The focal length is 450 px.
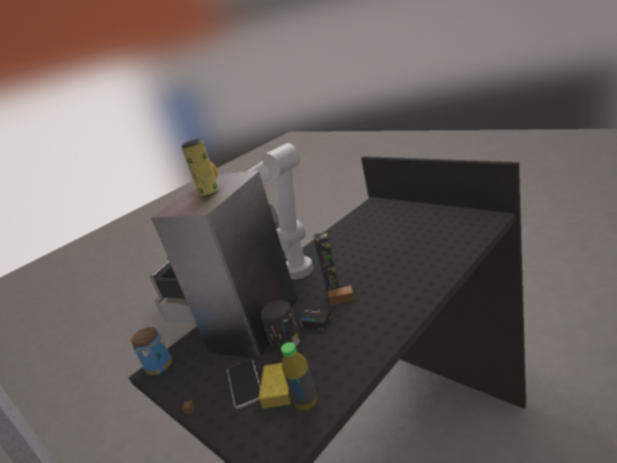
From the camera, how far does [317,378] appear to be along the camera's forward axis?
3.518 ft

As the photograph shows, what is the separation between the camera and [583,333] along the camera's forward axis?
2228mm

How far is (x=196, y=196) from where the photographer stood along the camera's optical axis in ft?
3.709

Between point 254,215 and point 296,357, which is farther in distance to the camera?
point 254,215

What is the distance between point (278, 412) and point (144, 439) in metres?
1.619

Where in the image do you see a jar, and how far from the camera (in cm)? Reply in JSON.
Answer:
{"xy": [151, 351], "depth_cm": 118.2}

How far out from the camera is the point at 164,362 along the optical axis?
121.7 centimetres

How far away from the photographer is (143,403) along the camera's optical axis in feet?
8.219

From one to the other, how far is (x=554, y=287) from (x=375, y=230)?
4.921 feet

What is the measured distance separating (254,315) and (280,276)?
16.5 centimetres

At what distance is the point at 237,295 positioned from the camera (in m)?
1.094

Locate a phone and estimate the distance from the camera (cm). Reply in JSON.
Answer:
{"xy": [244, 383], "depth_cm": 110.0}

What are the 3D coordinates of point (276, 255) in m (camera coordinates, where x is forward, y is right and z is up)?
(1.271, -0.090, -0.070)

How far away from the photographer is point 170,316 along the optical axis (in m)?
1.258

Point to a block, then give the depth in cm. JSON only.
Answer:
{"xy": [341, 295], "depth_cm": 130.2}

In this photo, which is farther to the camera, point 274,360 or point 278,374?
point 274,360

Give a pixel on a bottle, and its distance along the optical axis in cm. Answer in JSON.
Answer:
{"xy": [297, 378], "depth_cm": 95.3}

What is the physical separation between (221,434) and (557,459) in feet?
4.642

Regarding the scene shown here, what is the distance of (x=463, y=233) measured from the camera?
1.498 meters

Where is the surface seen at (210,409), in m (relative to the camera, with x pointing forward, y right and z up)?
(1.062, -0.233, -0.423)

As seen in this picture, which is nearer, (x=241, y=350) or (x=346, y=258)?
(x=241, y=350)
